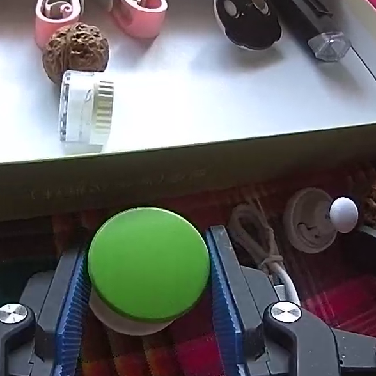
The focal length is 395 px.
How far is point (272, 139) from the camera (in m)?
0.128
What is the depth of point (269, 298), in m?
0.084
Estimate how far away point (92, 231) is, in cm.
13.4
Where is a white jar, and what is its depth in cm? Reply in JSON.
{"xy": [86, 106], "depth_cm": 13.4}
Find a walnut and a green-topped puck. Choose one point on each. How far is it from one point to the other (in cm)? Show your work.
Walnut: at (76, 48), depth ~ 15.6 cm
Green-topped puck: at (149, 266), depth ~ 9.8 cm
Gap in the image plane ~ 7.5 cm
Depth gap = 15.6 - 9.8 = 5.8 cm
Total distance = sqrt(gap in the image plane**2 + depth gap**2) = sqrt(7.5**2 + 5.8**2) = 9.5 cm
